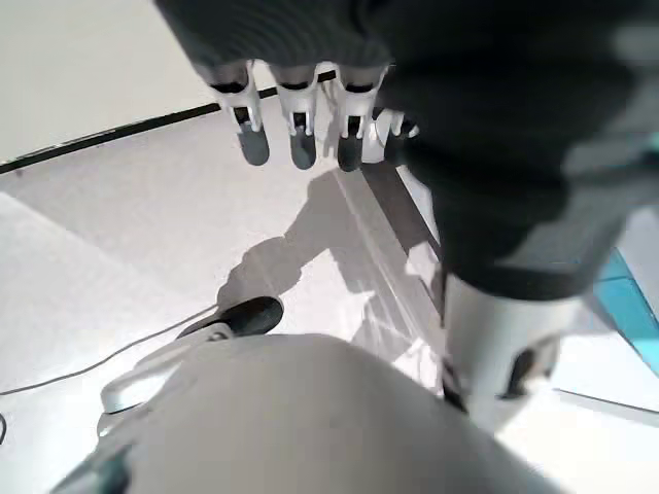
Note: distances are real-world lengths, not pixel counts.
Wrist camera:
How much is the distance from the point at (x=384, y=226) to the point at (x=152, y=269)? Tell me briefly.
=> Roughly 46.0 centimetres.
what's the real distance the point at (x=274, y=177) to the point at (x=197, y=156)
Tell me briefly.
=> That's roughly 15.4 centimetres.
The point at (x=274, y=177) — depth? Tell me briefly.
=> Roughly 65.5 centimetres.
